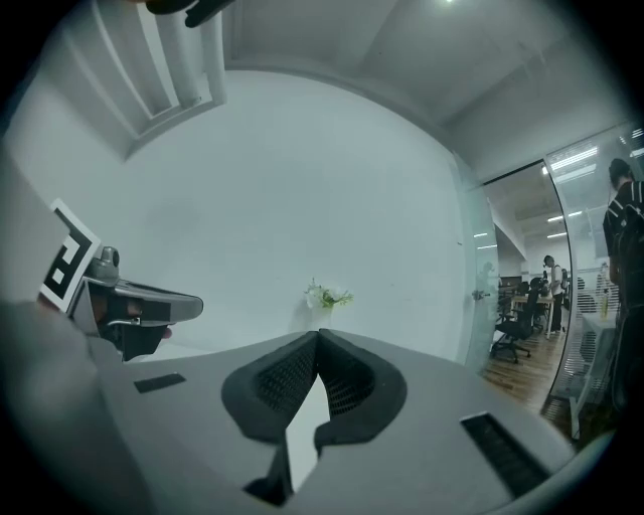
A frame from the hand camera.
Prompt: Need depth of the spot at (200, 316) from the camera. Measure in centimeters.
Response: Around 47.4 centimeters

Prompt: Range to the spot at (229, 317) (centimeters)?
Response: Around 50.8 centimeters

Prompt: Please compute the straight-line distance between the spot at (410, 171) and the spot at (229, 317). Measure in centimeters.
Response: Around 131.6 centimeters

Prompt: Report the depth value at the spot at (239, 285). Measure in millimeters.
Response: Around 537 millimeters

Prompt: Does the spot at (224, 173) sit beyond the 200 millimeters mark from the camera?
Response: Yes

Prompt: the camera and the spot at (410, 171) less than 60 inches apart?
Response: Yes

